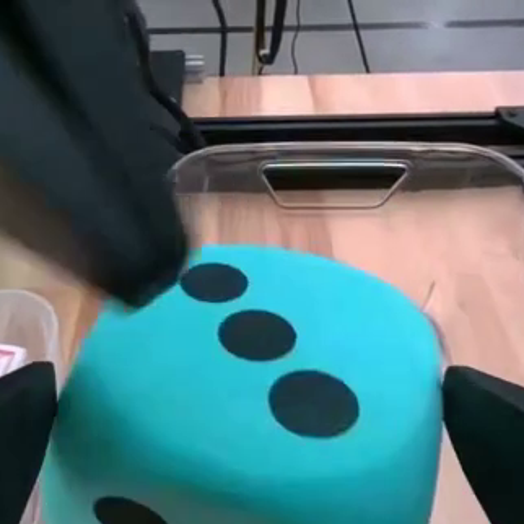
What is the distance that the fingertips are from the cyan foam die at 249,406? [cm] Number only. 1.4
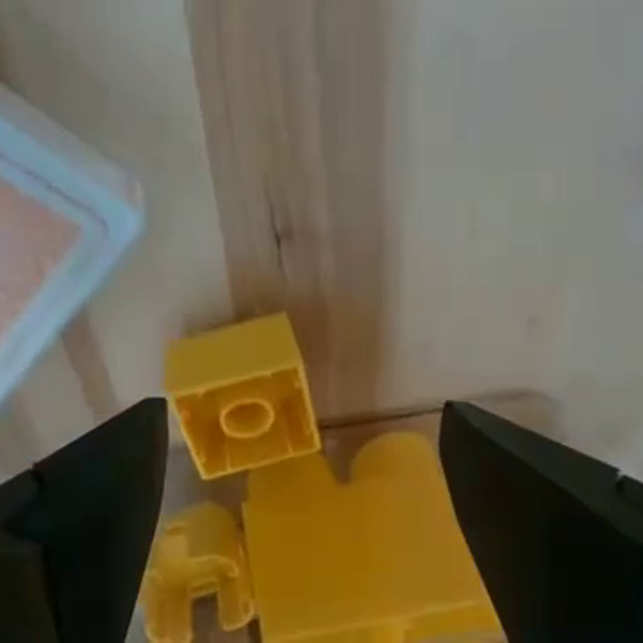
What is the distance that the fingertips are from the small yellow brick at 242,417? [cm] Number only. 3.8
